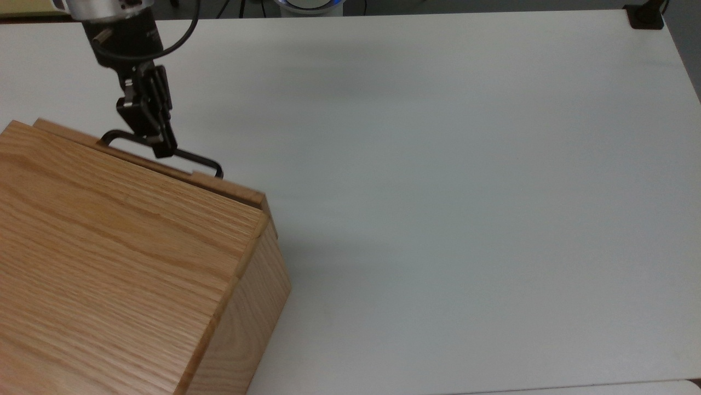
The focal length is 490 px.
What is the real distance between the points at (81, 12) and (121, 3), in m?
0.04
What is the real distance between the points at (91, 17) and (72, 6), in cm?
2.3
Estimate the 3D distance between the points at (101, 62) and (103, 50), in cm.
1.7
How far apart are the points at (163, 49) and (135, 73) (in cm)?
4.6
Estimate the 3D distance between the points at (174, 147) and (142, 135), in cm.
6.8
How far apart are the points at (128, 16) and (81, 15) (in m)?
0.04
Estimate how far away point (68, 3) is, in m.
0.50
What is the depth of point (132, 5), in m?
0.51
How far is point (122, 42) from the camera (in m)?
0.52
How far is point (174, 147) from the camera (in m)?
0.65
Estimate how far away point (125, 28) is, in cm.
51.9
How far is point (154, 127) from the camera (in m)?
0.57
